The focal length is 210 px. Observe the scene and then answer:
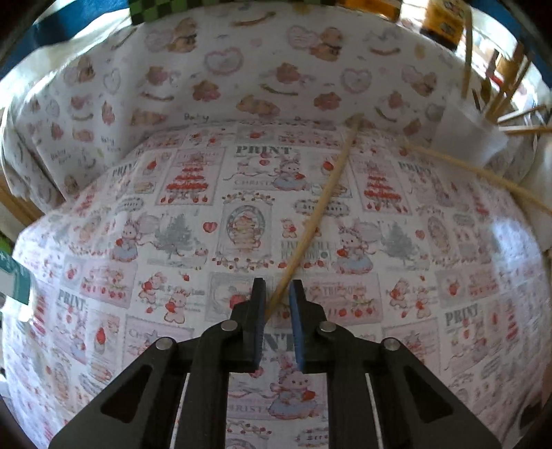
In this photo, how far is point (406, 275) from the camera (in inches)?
5.38

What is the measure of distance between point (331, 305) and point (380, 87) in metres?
0.226

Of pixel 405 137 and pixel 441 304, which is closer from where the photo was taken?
pixel 441 304

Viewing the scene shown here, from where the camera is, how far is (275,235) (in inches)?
5.91

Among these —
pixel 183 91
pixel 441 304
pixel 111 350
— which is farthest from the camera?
pixel 183 91

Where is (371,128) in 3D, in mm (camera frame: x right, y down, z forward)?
(124, -130, 228)

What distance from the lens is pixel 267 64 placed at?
6.07 inches

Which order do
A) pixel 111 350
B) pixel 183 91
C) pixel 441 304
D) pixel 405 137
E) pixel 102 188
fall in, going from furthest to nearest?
pixel 405 137
pixel 102 188
pixel 183 91
pixel 441 304
pixel 111 350

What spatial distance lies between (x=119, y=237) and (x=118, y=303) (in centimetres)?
5.7

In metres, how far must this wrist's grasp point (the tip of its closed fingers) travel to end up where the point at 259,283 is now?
0.018

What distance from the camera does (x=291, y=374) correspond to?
0.104 metres

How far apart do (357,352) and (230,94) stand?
234mm

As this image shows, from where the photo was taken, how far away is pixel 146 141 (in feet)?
0.690

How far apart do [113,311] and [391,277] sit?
0.679 ft

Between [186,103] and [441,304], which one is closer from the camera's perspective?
[441,304]

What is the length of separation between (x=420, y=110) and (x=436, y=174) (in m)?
0.086

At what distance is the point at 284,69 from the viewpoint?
16.0 centimetres

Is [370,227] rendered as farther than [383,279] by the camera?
Yes

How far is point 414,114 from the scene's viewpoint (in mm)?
198

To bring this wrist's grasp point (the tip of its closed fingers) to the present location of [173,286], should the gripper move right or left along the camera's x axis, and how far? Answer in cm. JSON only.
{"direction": "left", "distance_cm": 6.8}

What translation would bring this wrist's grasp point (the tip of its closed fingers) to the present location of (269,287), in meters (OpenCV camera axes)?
(-0.003, 0.001, 0.001)

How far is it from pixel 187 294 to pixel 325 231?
0.349 ft

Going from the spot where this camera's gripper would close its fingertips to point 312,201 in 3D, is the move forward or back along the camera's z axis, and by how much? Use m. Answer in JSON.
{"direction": "forward", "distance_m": 0.036}

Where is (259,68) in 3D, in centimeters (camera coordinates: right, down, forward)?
(-1.5, -15.3, 15.8)

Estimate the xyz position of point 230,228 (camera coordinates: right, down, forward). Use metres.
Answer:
(-0.032, -0.002, 0.152)

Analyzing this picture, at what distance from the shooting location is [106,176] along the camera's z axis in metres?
0.210

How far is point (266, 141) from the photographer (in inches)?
8.00
